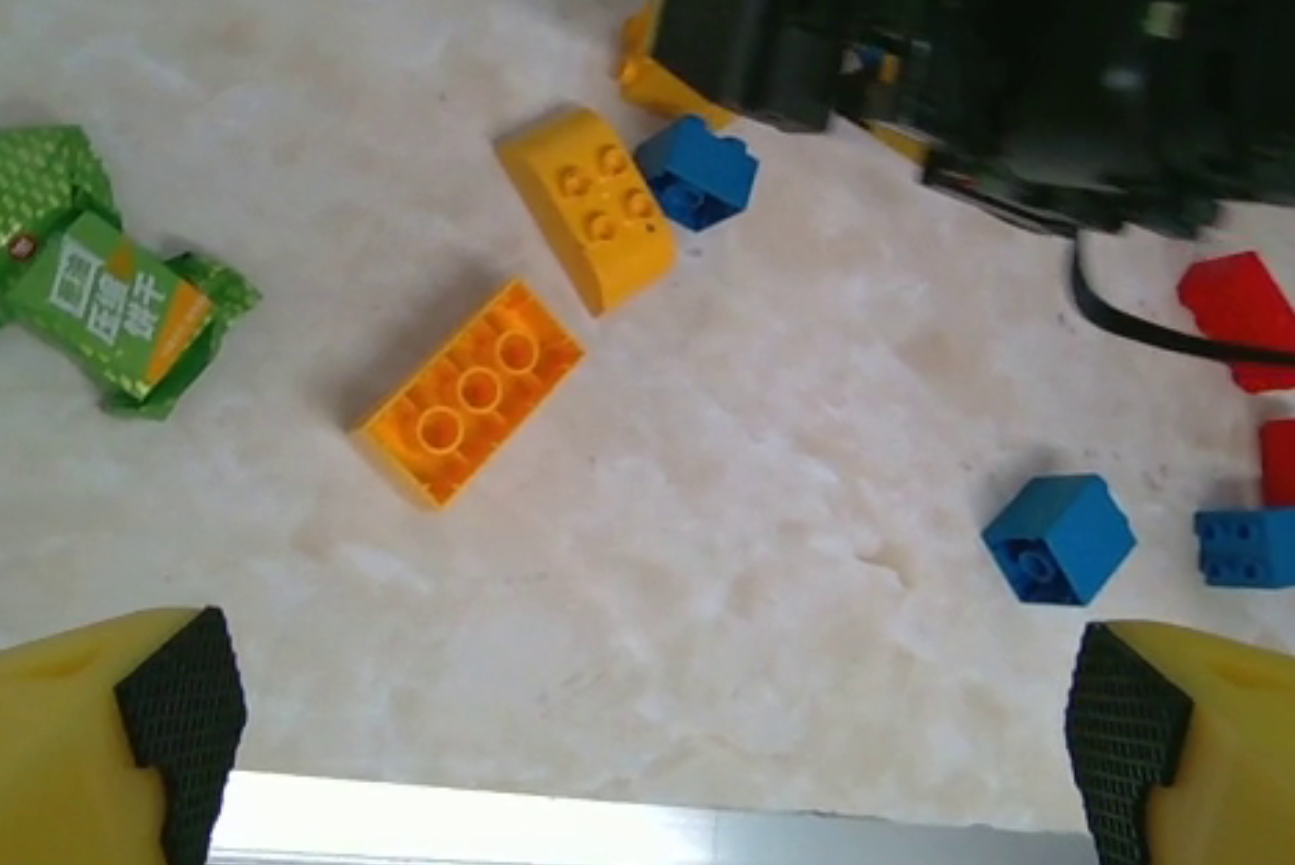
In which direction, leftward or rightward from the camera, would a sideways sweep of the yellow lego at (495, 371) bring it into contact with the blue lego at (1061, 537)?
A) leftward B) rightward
B

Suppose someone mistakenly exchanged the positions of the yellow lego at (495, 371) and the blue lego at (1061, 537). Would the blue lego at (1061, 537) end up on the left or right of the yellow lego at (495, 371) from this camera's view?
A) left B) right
A

